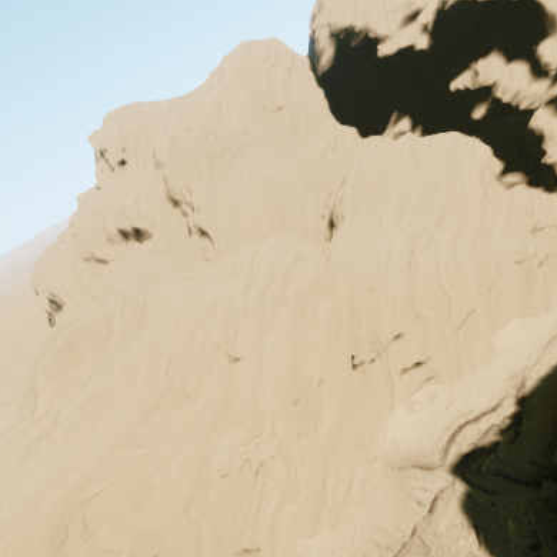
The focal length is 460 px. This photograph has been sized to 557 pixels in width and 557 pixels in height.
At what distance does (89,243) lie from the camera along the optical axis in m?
47.9

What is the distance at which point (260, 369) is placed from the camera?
3003 centimetres

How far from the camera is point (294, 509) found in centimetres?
2761

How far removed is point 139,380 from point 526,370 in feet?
86.8

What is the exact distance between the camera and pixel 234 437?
28.8m

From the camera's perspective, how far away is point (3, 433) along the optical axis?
2212 inches

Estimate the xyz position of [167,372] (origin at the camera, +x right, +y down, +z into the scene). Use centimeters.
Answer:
(-740, 638, 3124)

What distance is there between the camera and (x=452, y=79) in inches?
1607

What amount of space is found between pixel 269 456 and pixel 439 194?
81.7 ft

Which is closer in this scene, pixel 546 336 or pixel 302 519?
pixel 302 519

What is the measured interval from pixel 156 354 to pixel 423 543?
20275 millimetres

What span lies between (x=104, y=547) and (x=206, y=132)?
3786 centimetres

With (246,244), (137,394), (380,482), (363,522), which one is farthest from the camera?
(246,244)

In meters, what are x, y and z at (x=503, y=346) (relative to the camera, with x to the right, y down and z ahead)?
(16.60, 5.03, 32.43)

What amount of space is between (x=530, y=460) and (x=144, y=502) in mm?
21772

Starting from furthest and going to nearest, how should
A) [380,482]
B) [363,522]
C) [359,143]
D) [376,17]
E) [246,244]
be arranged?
[359,143]
[376,17]
[246,244]
[380,482]
[363,522]

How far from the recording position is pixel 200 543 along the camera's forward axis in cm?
2661

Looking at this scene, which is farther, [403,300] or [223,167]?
[223,167]

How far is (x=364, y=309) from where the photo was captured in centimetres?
3258

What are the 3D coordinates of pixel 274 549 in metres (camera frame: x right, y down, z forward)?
(-0.17, 16.27, 26.88)

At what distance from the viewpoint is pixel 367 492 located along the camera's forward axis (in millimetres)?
27289

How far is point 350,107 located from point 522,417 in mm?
37211

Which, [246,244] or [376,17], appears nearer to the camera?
[246,244]
